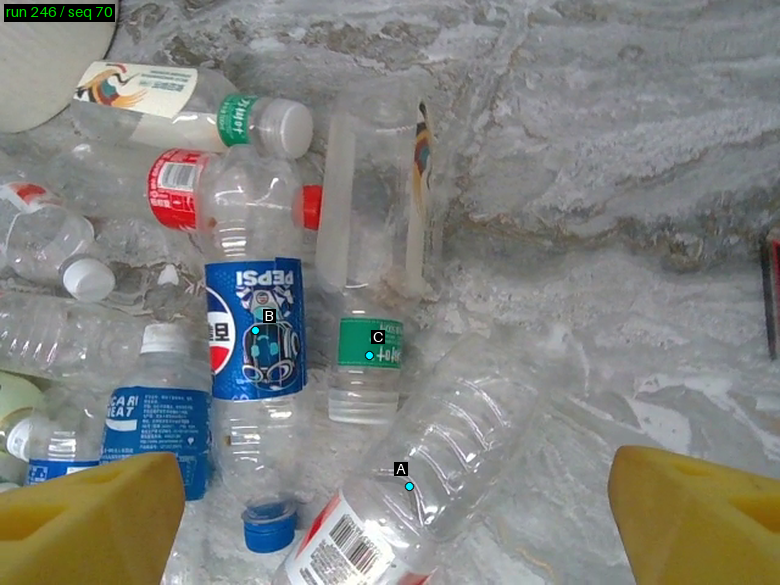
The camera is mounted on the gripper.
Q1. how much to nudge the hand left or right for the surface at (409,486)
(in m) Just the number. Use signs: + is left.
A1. -0.008

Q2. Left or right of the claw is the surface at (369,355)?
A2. left

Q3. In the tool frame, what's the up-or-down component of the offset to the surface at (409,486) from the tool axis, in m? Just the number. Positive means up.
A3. -0.119

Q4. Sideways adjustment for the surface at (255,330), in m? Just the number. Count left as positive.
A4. 0.075

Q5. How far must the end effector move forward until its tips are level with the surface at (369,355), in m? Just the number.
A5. 0.156

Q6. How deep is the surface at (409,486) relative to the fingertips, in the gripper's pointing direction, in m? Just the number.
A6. 0.106

